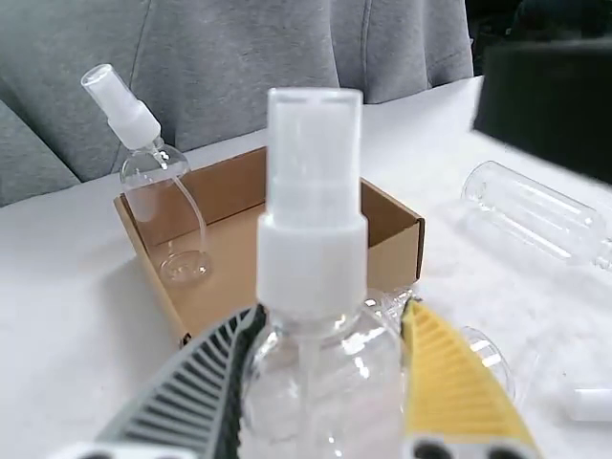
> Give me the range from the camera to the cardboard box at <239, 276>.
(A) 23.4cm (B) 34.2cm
(B) 34.2cm
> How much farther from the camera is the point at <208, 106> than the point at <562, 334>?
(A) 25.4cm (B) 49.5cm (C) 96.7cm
(A) 25.4cm
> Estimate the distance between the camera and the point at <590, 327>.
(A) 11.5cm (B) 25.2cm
(B) 25.2cm
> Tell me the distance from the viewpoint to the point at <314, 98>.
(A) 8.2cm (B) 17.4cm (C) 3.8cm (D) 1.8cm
(A) 8.2cm
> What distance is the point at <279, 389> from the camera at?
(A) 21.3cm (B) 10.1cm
(B) 10.1cm
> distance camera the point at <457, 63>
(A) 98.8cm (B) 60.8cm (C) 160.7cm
(B) 60.8cm
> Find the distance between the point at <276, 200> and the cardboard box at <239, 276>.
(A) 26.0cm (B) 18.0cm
(A) 26.0cm
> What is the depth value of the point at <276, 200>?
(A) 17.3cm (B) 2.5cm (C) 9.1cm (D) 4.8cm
(C) 9.1cm
